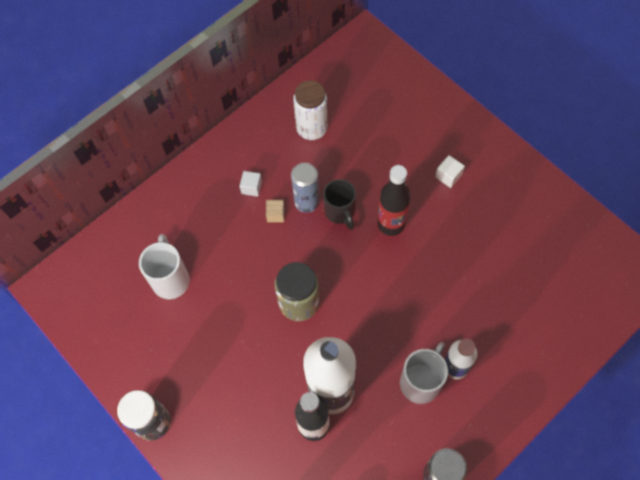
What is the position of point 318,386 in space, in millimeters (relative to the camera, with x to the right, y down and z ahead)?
(-3, 247, 1316)

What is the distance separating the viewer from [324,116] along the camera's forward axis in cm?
169.9

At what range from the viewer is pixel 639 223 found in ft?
8.23

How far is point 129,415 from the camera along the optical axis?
4.556ft

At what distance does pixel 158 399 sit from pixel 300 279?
0.37 meters

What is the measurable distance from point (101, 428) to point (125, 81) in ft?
4.00

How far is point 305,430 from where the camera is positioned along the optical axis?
1.40 meters

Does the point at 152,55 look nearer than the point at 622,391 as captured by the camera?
No

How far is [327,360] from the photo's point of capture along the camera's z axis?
4.115 feet

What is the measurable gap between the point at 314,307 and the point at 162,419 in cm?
36.2

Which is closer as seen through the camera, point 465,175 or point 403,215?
point 403,215

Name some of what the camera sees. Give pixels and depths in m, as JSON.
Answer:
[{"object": "bottle", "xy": [331, 372], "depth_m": 1.283}, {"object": "mug", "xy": [423, 375], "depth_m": 1.541}]

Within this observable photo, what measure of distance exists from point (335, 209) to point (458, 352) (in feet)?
1.29

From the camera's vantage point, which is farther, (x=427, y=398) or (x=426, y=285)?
(x=426, y=285)

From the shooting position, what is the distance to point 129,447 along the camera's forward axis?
2272 mm

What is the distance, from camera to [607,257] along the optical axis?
163.4 centimetres

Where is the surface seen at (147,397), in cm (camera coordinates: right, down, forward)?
(-31.0, 28.3, 140.0)

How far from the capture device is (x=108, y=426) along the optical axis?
7.539 ft
